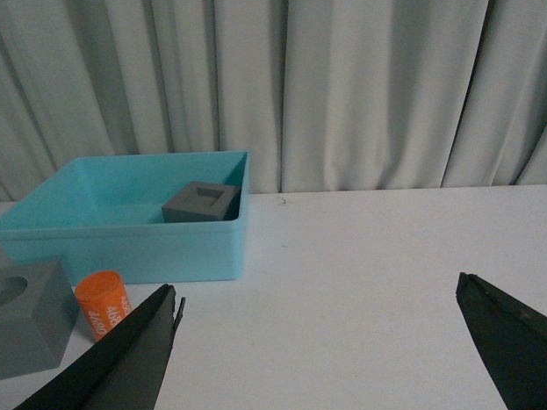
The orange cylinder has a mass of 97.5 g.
> How far is the cylinder seen at 104,301 from me, looking through this camera?
Around 13.9 inches.
> I'd like to know the distance between the cylinder seen at 104,301 and the spot at 309,180.
Around 17.3 inches.
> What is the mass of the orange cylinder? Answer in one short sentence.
The orange cylinder has a mass of 97.5 g.
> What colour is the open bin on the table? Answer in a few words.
Light teal blue.
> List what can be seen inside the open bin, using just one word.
Block
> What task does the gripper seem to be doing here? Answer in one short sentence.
It seems to be putting objects into an open bin.
